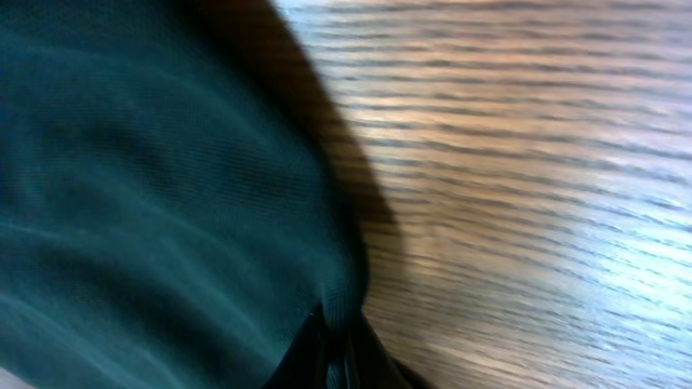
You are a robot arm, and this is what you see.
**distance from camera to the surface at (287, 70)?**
Around 6.7 cm

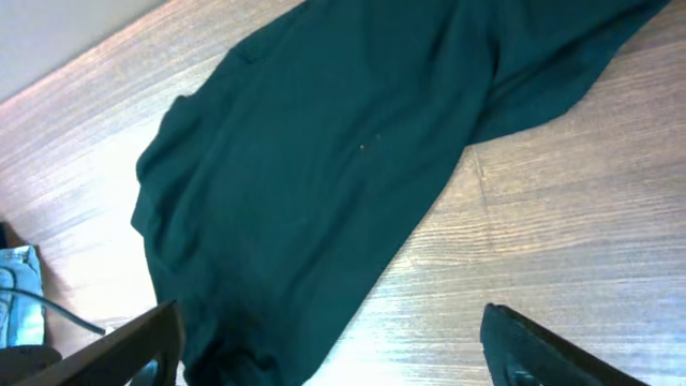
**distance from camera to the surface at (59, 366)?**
Around 6.0 cm

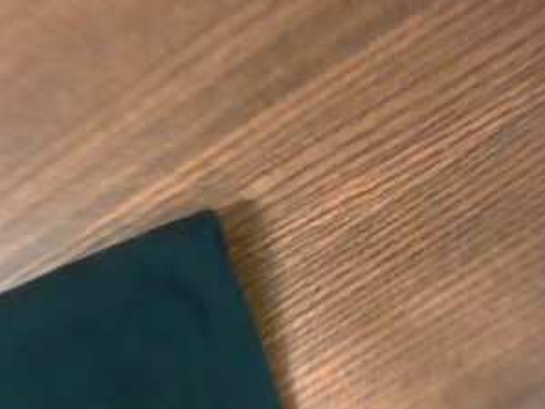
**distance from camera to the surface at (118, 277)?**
Around 16.2 cm

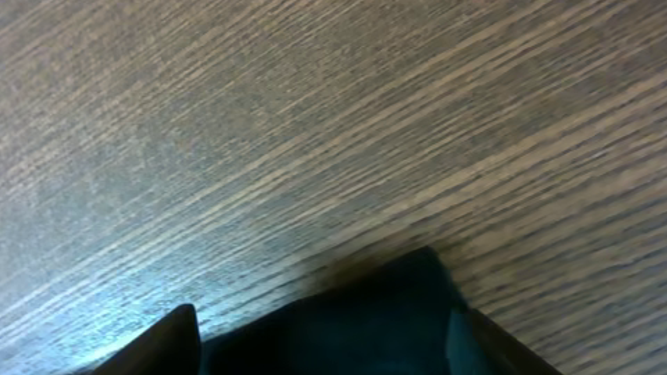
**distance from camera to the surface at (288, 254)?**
Around 11.8 cm

